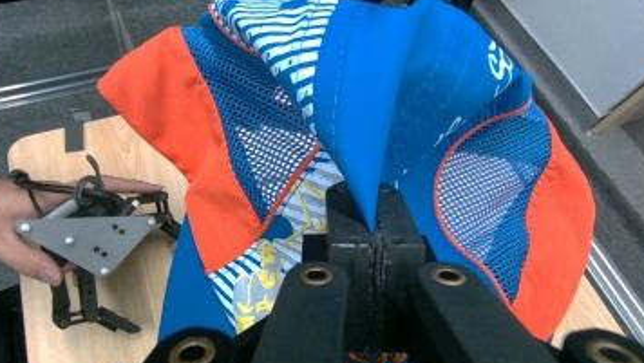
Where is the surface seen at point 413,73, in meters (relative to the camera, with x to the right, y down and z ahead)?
(0.027, -0.032, 0.116)

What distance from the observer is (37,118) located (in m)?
1.204

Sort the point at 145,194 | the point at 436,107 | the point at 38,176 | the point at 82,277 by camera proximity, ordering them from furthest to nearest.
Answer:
1. the point at 38,176
2. the point at 145,194
3. the point at 82,277
4. the point at 436,107

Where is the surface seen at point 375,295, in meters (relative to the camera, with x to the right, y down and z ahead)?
(0.011, 0.024, 0.082)

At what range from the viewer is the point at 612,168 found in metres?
1.339

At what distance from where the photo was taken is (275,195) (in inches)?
5.21

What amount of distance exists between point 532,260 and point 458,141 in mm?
46

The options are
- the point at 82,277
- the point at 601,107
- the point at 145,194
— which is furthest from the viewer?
the point at 601,107

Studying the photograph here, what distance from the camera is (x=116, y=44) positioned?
1354 mm

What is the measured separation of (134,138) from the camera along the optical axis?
0.495m

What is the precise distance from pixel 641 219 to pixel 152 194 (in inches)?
58.66

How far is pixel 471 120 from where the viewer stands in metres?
0.133

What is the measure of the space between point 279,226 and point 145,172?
1.310ft

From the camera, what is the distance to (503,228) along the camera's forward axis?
13.0cm

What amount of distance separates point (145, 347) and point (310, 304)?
395mm

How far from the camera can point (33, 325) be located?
0.386 m

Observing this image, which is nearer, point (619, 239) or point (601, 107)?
point (619, 239)

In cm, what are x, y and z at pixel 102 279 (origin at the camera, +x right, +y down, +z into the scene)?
(-23.0, 10.2, 41.1)

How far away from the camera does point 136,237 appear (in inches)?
12.80

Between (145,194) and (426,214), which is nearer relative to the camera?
(426,214)

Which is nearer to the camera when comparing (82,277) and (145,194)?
(82,277)

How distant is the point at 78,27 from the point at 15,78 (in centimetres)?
27.1

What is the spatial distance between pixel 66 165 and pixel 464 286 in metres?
0.521
